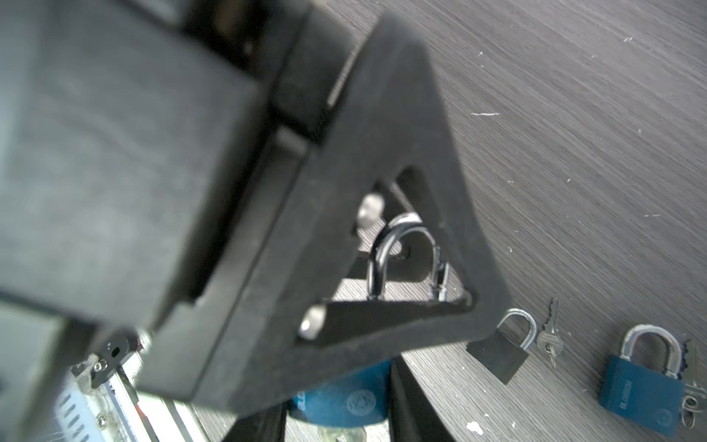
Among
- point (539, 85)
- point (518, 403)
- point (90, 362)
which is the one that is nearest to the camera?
point (518, 403)

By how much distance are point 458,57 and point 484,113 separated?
5.9cm

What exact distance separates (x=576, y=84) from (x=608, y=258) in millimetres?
137

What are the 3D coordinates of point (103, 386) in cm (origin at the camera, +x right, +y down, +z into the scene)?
(-24.0, 15.6, 25.4)

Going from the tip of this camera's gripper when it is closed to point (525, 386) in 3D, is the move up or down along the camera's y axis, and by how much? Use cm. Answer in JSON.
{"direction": "down", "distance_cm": 6.5}

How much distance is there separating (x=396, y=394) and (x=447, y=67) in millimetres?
264

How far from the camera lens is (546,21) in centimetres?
22.3

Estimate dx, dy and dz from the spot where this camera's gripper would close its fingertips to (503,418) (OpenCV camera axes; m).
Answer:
(0.127, 0.088, 0.093)

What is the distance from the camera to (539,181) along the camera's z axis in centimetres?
20.6

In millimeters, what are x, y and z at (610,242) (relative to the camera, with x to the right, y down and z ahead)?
(210, 13, 190)

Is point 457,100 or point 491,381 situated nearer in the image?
point 491,381

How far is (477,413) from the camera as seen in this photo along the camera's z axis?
191 mm

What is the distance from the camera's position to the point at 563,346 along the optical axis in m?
0.187

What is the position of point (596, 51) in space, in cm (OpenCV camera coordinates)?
(22.1, -13.9, 21.2)

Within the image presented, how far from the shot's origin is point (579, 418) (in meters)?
0.179

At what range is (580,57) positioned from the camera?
214 mm

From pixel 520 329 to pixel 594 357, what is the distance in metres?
0.050

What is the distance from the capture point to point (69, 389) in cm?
26.0

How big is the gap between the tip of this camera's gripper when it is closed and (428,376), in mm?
147

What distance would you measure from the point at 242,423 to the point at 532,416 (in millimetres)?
227

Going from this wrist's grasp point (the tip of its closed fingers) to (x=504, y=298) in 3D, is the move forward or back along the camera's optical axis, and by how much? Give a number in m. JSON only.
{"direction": "back", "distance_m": 0.022}

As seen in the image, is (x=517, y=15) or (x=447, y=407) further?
(x=517, y=15)

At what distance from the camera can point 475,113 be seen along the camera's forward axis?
0.735 ft

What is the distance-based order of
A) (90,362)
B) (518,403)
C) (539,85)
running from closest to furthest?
(518,403) → (539,85) → (90,362)

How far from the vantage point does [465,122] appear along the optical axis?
0.225 metres

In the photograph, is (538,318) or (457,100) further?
(457,100)

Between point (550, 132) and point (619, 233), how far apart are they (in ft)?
0.293
